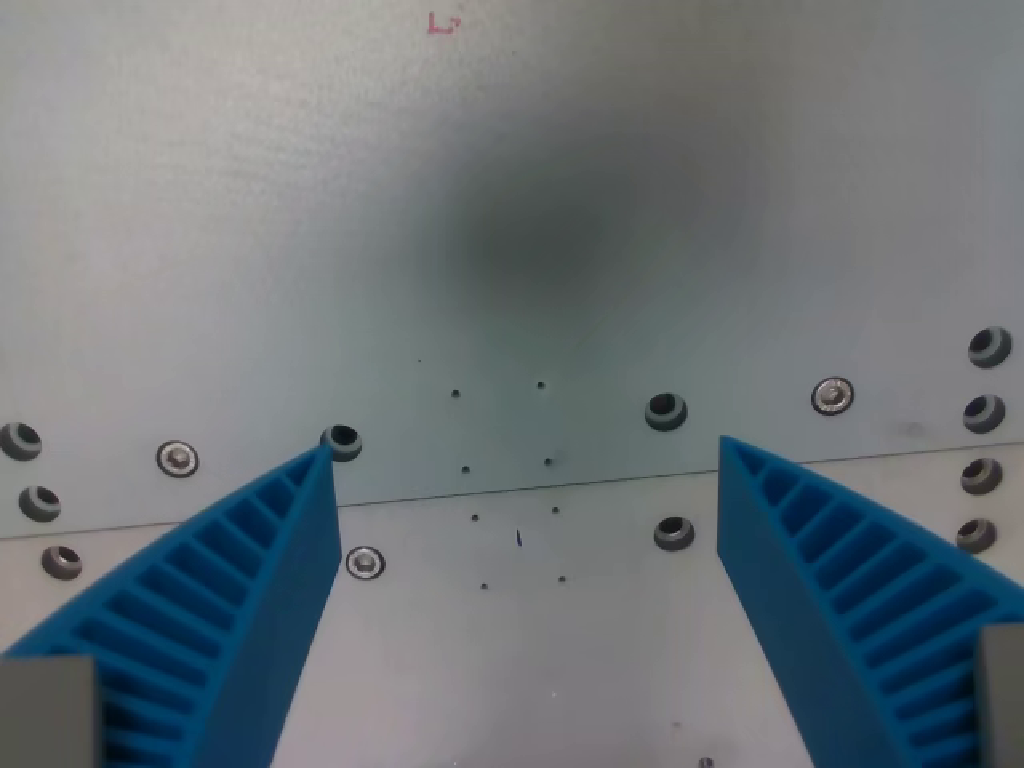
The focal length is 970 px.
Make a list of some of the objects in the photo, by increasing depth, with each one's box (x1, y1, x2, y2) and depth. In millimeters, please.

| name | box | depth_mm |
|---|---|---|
| metal screw | [813, 378, 854, 416] | 414 |
| metal screw | [157, 440, 198, 478] | 421 |
| metal screw | [346, 546, 386, 581] | 443 |

